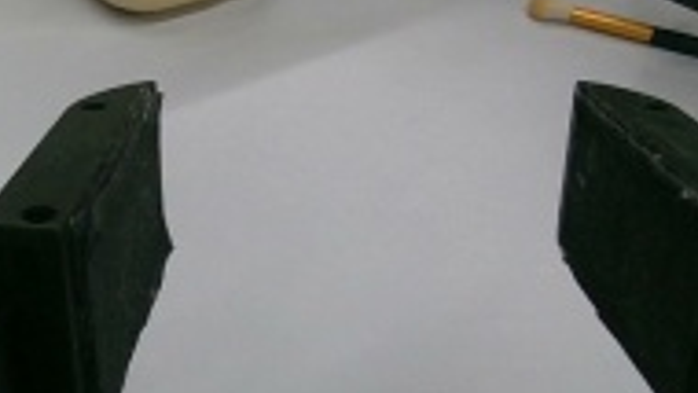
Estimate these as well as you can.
Input: I'd like the distance from the camera to point (681, 53). Report lengths in cm. Tell me briefly.
Output: 34.8 cm or so.
Input: Estimate how far from the lens point (93, 343) is. Report lengths in cm. Tell me briefly.
Output: Maybe 7.7 cm.
Input: Tell me how far into the scene point (431, 343) sits, measured from the camera. Report lengths in cm. Answer in a sentence.
Output: It's about 21.5 cm away.
Input: Check which of point (67, 185) and point (391, 203) is farther from the camera. Answer in a sentence.
Output: It would be point (391, 203).
Input: How far is point (383, 167) from where the picture was taken, in cm? Answer in a sentence.
Output: That's 26.4 cm.
Input: Point (431, 343) and point (681, 53): distance, in cm? Tell me briefly.
Output: Best guess: 20.6 cm.
Input: What distance separates point (60, 350) from the camera, in cm? Tell me briefly.
Output: 7.6 cm or so.
